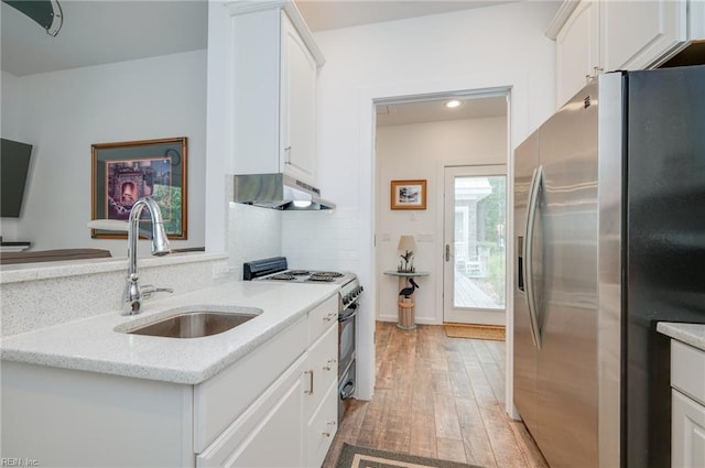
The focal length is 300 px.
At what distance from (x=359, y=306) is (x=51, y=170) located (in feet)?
11.0

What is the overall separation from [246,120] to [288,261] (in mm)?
1097

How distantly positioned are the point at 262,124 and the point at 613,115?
5.34 feet

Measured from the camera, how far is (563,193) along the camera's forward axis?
52.1 inches

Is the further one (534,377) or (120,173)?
(120,173)

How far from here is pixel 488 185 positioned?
391 centimetres

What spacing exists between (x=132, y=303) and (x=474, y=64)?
2.43 metres

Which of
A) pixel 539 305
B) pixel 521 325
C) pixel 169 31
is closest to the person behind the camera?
pixel 539 305

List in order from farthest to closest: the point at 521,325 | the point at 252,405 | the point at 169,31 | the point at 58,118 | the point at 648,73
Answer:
the point at 58,118, the point at 169,31, the point at 521,325, the point at 648,73, the point at 252,405

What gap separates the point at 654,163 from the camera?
3.41 ft

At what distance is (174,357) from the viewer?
705 millimetres

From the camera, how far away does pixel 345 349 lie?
191 cm

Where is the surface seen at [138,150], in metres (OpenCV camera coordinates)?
(-1.98, -0.78, 2.78)

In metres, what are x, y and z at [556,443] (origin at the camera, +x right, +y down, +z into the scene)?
(0.97, 0.99, 1.43)

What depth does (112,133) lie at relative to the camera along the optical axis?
2861 mm

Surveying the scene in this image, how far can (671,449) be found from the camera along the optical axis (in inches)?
39.2

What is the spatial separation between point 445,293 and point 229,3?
144 inches

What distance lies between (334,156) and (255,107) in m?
0.71

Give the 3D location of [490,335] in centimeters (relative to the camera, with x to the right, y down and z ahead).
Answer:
(166, 122, 360)

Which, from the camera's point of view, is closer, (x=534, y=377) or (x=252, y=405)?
(x=252, y=405)

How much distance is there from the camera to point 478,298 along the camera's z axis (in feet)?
13.1

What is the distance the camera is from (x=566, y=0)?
174 centimetres

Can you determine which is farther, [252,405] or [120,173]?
[120,173]
